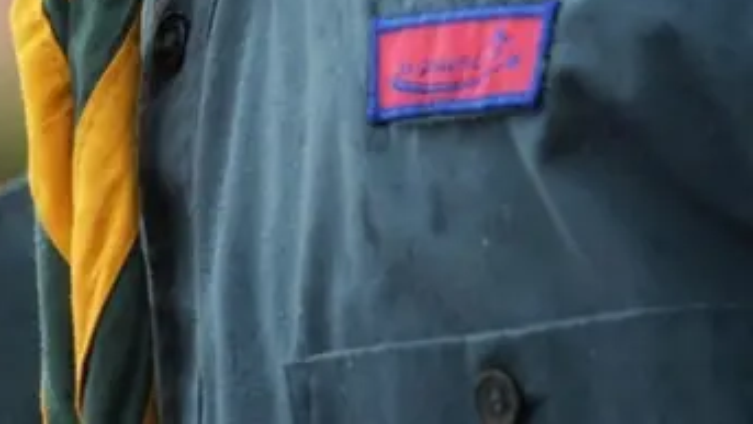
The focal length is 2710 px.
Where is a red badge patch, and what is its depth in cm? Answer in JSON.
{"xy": [459, 62], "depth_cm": 63.7}
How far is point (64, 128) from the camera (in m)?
0.724
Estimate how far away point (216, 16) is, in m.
0.693
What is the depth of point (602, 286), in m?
0.620
